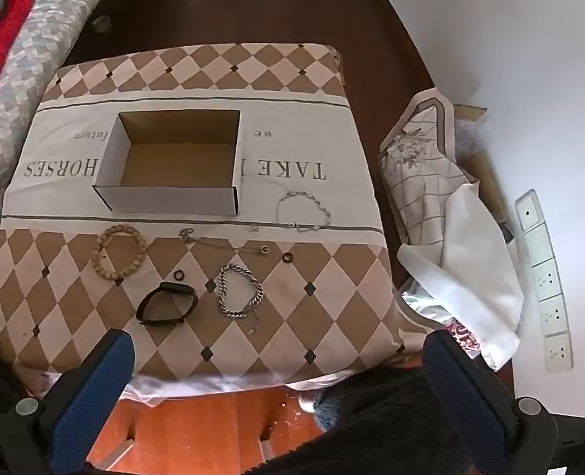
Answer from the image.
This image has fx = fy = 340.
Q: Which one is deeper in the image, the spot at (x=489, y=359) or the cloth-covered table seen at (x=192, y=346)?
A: spot at (x=489, y=359)
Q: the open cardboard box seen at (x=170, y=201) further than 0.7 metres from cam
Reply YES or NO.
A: NO
